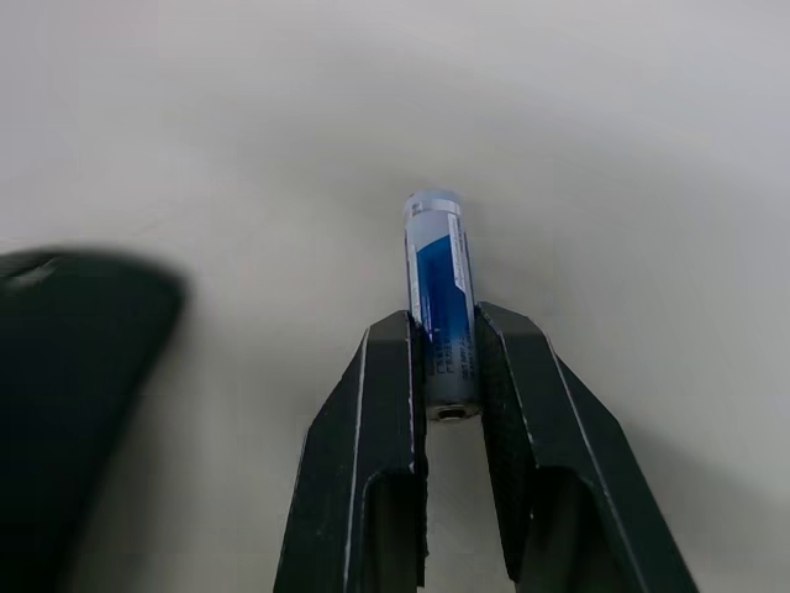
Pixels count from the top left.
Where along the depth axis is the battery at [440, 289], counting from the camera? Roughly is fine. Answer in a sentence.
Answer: The depth of the battery at [440, 289] is 0.09 meters.
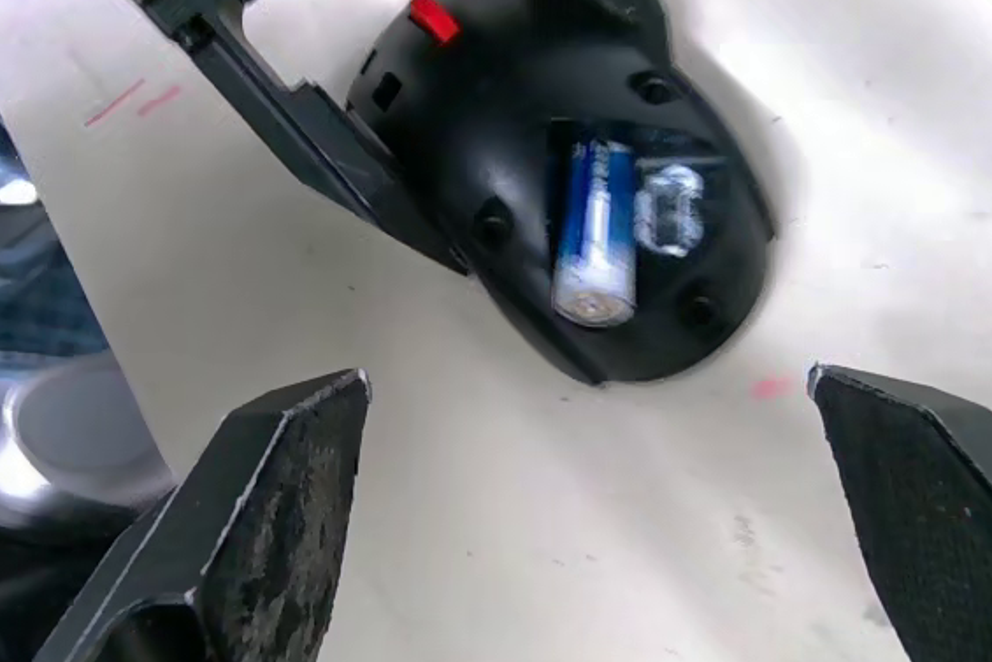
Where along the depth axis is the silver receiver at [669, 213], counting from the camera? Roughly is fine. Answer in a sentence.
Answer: The depth of the silver receiver at [669, 213] is 0.14 meters.
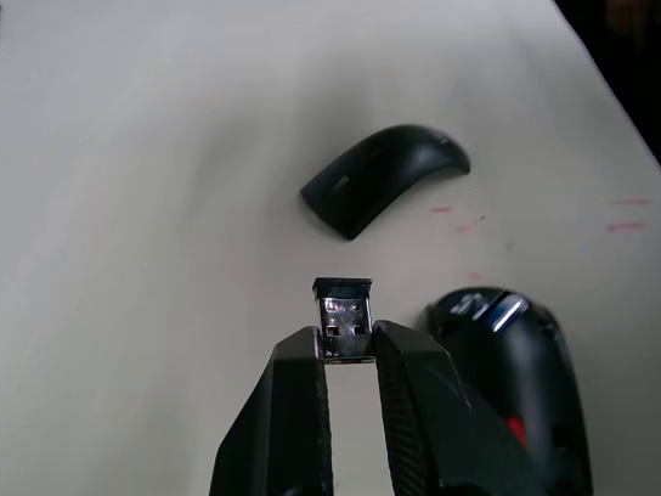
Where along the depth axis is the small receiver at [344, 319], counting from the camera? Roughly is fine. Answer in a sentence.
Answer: The depth of the small receiver at [344, 319] is 0.10 meters.
